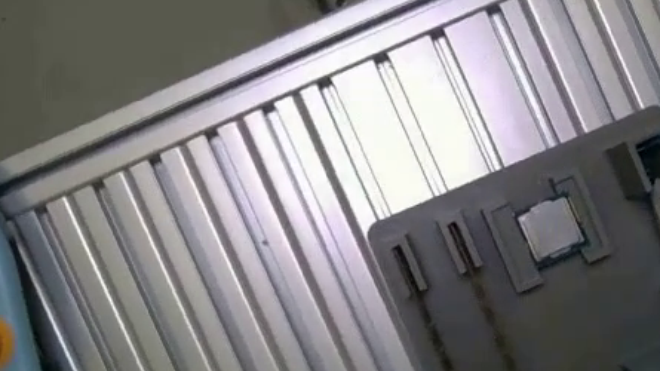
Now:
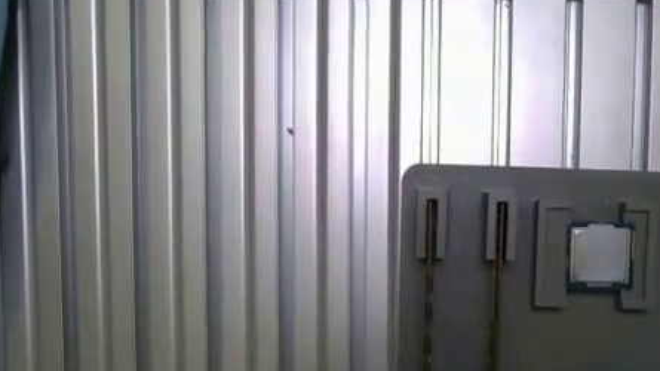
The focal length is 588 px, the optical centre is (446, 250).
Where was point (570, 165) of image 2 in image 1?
[497, 167]
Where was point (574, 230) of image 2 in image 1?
[521, 219]
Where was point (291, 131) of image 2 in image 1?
[265, 242]
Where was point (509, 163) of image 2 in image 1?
[447, 189]
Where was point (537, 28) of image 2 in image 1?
[420, 73]
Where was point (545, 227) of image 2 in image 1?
[496, 227]
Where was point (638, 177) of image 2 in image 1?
[553, 152]
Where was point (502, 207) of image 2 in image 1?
[452, 227]
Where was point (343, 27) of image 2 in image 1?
[268, 142]
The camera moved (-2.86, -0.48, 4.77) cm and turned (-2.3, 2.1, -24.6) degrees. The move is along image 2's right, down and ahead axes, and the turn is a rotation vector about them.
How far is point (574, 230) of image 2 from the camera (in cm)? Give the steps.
Same point in image 1: (521, 219)
Lens distortion: small
Without the rotation = (521, 219) rotated by (2.3, -2.1, 24.6) degrees = (511, 226)
Shift in x = 511 − 574 = -63 px
Pixels from centre = 511 − 446 = 65 px
Depth = (focal length × move right − pixels from centre × move ahead) ÷ shift = (588 × (-2.86) − 65 × 4.77) ÷ (-63) = (-1681.68 − 310.05) ÷ (-63) = -1991.73 ÷ (-63) = 31.6 cm
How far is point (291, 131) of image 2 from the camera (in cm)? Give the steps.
Same point in image 1: (265, 242)
Lens distortion: small
Without the rotation = (265, 242) rotated by (2.3, -2.1, 24.6) degrees = (266, 138)
Shift in x = 266 − 291 = -25 px
Pixels from centre = 266 − 446 = -180 px
Depth = (focal length × move right − pixels from centre × move ahead) ÷ shift = (588 × (-2.86) − (-180) × 4.77) ÷ (-25) = (-1681.68 − (-858.6)) ÷ (-25) = -823.08 ÷ (-25) = 32.9 cm
